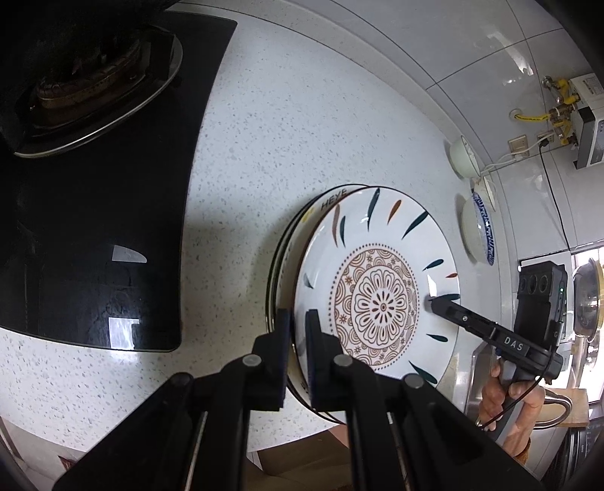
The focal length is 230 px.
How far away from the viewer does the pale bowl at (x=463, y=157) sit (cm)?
43.7 cm
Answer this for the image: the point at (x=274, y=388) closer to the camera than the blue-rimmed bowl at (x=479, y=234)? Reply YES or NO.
YES
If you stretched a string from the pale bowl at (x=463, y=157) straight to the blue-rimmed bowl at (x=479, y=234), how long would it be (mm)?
221 mm
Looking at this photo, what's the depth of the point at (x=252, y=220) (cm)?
17.8 cm
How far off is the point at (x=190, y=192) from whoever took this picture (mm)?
155 mm
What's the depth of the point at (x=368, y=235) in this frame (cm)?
18.5 cm
